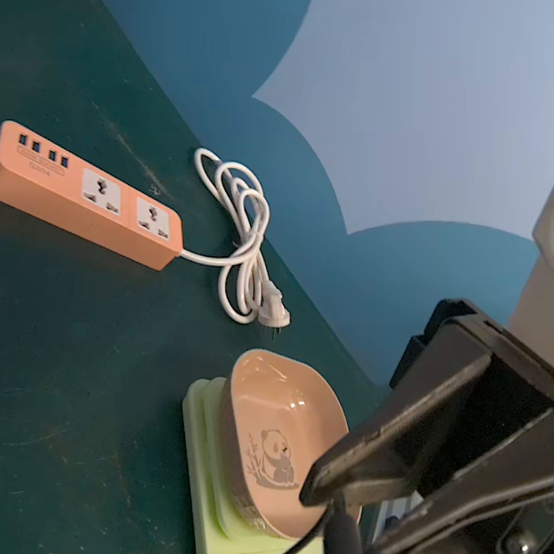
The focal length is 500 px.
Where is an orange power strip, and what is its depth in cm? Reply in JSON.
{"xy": [32, 172], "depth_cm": 35.9}
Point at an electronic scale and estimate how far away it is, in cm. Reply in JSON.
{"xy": [236, 549], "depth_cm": 35.9}
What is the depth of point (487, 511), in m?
0.15
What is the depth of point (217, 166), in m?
0.62
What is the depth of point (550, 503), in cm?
16.2
